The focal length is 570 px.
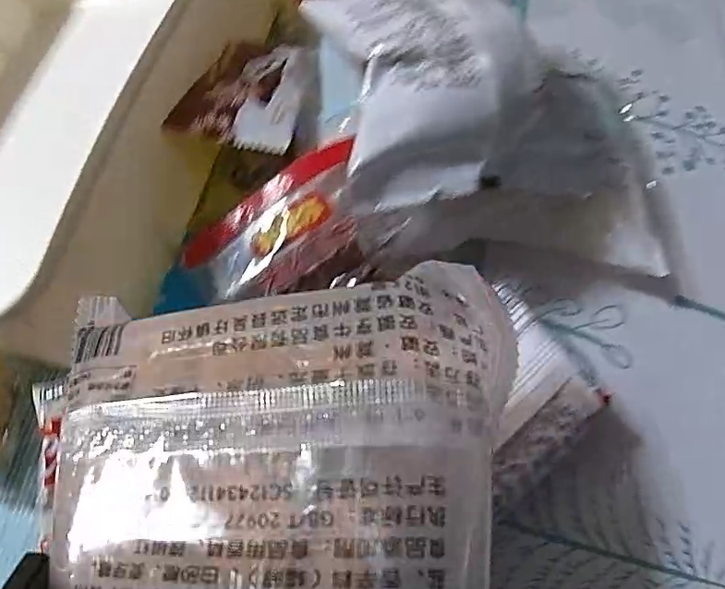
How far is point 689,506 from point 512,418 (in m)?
0.10

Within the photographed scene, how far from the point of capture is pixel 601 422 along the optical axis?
20.4 centimetres

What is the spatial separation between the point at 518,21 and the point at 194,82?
0.465ft

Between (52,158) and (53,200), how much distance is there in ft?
0.12

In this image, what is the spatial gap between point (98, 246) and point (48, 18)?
13.28 inches

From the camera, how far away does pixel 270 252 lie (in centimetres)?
19.9

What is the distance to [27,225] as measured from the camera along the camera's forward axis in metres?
0.28

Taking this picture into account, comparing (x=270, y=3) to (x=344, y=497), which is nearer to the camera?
(x=344, y=497)

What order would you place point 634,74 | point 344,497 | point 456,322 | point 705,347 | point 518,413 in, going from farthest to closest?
1. point 634,74
2. point 705,347
3. point 518,413
4. point 456,322
5. point 344,497

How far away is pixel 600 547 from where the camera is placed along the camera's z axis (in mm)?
183

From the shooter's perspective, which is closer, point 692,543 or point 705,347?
point 692,543

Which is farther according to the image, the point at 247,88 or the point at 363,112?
the point at 247,88

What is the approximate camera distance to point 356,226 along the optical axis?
190 millimetres

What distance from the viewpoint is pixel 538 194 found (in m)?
0.20

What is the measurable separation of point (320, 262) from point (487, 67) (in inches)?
3.43

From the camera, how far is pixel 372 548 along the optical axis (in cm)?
7.9

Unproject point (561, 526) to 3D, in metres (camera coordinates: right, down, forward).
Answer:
(0.077, 0.081, 0.189)

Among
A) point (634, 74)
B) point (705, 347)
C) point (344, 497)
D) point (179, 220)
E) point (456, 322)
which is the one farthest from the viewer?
point (634, 74)

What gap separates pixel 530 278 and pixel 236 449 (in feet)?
0.57

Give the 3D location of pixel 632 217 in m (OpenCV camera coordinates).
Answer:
(0.113, -0.036, 0.217)

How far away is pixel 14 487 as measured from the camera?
0.22m

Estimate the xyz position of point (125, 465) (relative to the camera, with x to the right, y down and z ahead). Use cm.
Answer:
(-4.3, 3.0, 9.2)

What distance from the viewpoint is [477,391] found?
0.10 m
